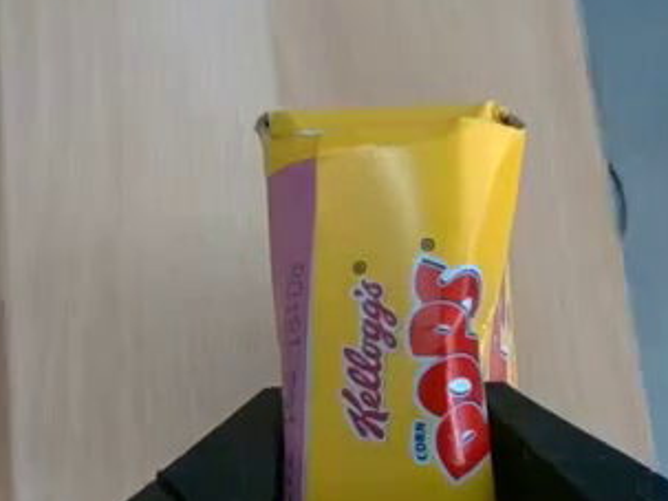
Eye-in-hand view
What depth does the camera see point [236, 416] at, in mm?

93 mm.

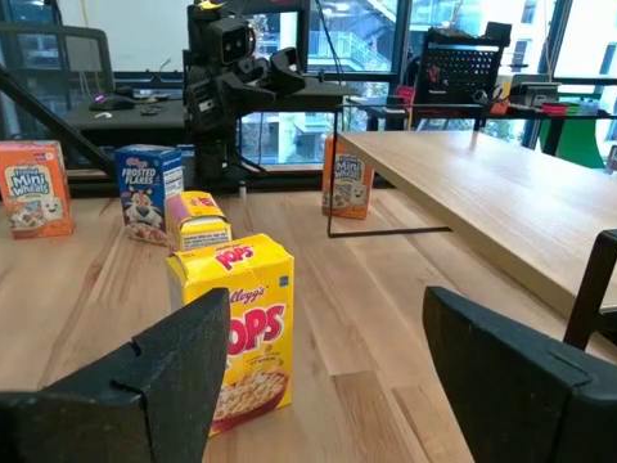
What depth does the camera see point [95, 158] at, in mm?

673 mm.

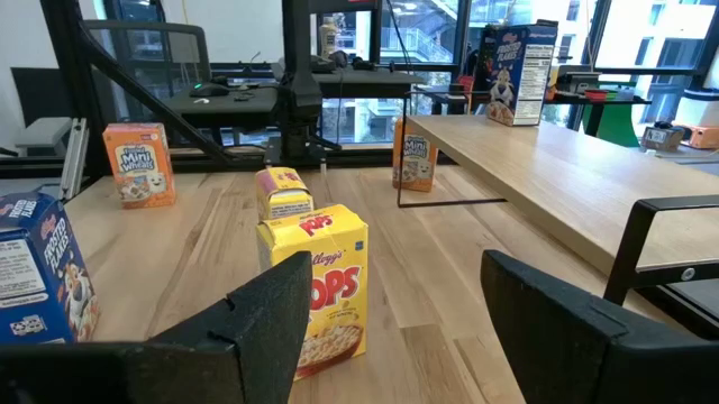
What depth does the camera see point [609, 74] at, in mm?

3587 mm.

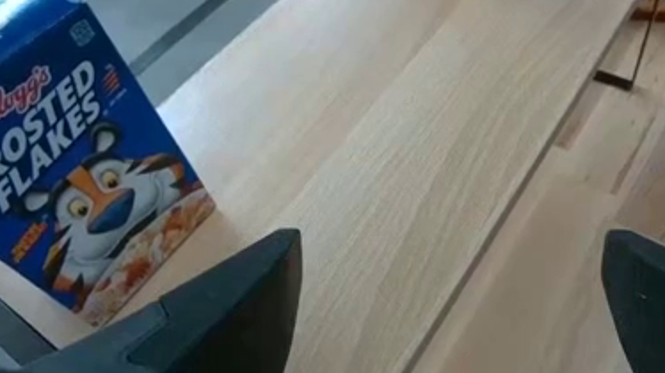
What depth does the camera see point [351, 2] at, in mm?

354 mm.

